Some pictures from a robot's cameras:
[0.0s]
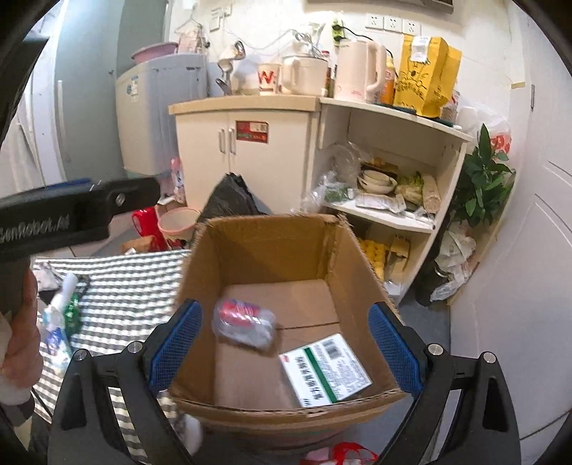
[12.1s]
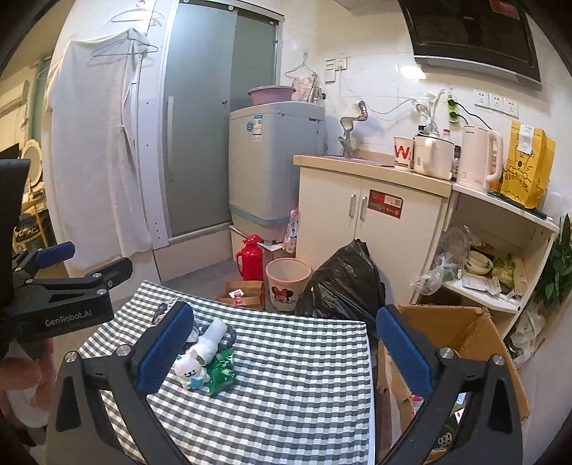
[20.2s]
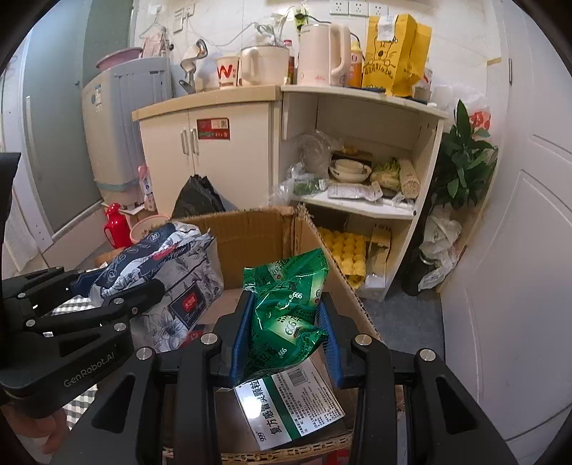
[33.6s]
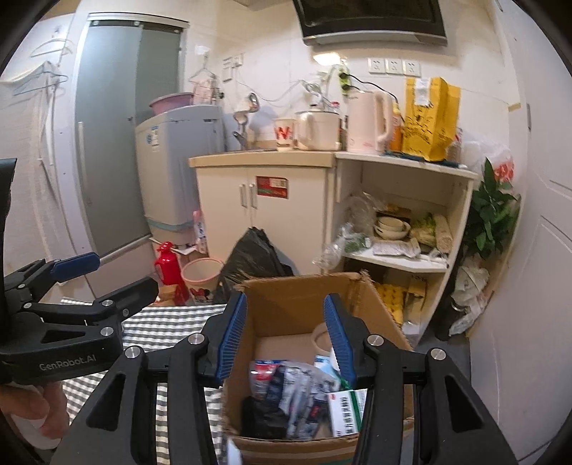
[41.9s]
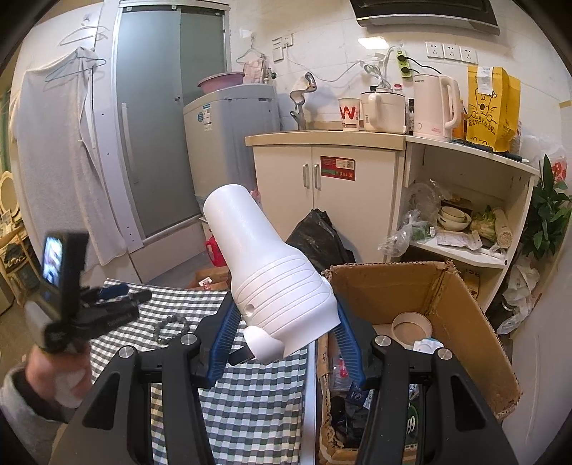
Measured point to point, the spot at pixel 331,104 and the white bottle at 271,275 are 1.250 m apart.
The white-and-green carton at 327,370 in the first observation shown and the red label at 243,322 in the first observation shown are 0.136 m apart.
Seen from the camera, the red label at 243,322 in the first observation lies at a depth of 0.289 m.
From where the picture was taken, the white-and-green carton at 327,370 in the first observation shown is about 0.203 m away.
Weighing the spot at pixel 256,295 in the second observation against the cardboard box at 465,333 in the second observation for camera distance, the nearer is the cardboard box at 465,333 in the second observation.
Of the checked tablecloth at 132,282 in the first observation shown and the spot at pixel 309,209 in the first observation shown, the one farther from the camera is the spot at pixel 309,209 in the first observation shown.
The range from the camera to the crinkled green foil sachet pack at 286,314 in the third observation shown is 0.102 m.
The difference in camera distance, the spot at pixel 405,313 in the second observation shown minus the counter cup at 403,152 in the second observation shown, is -0.360 m.
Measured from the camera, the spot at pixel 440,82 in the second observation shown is 0.691 m away.
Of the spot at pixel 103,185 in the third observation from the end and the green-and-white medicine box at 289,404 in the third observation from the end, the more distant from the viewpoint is the spot at pixel 103,185 in the third observation from the end.
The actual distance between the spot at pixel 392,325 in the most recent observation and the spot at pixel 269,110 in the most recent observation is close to 1.227 m.
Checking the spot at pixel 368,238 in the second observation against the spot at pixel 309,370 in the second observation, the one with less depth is the spot at pixel 309,370 in the second observation.
